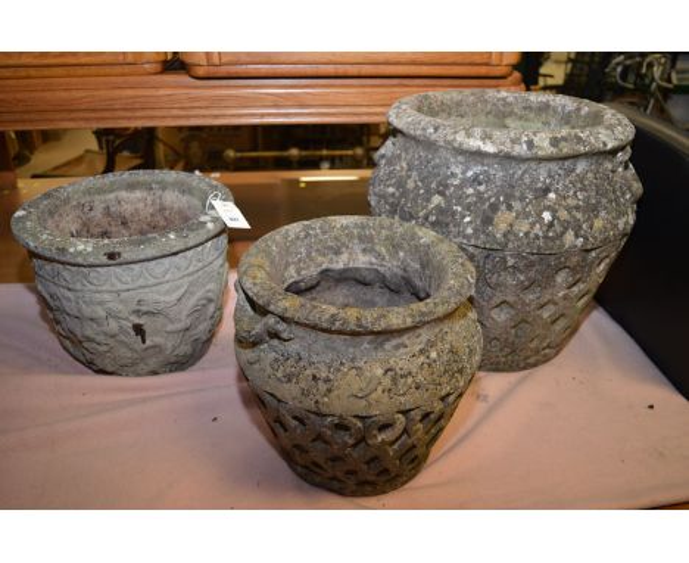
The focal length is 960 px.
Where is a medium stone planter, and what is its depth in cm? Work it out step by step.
Pixel: (355, 347)
Opposite edges: (346, 217), (367, 494)
Apparent size = √((367 - 346)² + (494 - 217)²) = 278 px
Real size ≈ 35.0 cm
Depth = focal length × real size / apparent size = 960 × 35.0 / 278 = 120.9 cm
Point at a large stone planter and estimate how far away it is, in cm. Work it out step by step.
Pixel: (514, 202)
Opposite edges: (446, 93), (579, 314)
Apparent size = √((579 - 446)² + (314 - 93)²) = 258 px
Real size ≈ 37.6 cm
Depth = focal length × real size / apparent size = 960 × 37.6 / 258 = 139.9 cm
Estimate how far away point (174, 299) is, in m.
1.46
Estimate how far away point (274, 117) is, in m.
1.77
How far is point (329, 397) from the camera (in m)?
1.17
